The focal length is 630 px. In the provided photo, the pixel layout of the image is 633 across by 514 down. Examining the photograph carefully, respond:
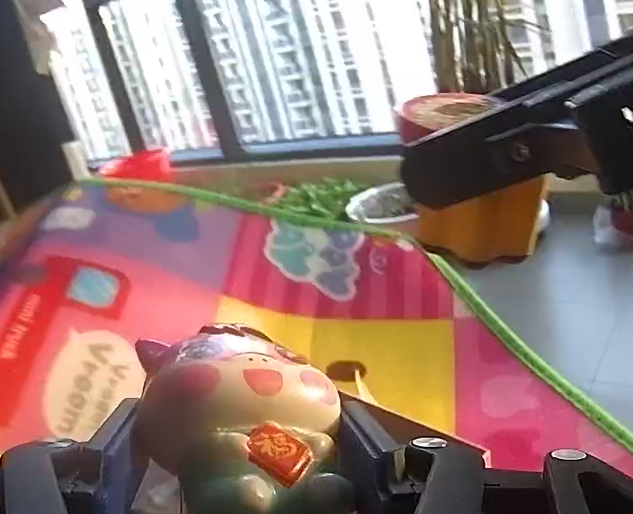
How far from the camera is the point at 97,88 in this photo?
3267 mm

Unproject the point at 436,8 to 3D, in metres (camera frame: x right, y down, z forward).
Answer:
(0.358, -0.705, 1.708)

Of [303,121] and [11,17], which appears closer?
[11,17]

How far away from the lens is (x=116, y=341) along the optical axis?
0.458 m

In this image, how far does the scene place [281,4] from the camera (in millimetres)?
2541

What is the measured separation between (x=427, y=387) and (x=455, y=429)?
2.11 inches

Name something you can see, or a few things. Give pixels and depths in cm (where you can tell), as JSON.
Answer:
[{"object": "small chubby figurine", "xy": [250, 440]}, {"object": "colourful play mat", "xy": [85, 313], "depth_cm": 45.9}]

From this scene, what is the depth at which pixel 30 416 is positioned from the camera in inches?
15.72

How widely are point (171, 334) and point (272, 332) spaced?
8.8 centimetres

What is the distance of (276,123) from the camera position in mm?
2837

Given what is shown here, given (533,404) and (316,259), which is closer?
(533,404)

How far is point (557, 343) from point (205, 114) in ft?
6.956

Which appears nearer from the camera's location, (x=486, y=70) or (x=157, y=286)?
(x=157, y=286)

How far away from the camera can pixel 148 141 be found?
3333 millimetres

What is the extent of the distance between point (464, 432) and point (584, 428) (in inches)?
3.30

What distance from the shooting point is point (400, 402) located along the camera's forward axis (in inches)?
18.32

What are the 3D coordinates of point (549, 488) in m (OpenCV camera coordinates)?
(0.037, 0.035, 0.090)

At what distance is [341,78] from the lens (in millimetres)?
2593
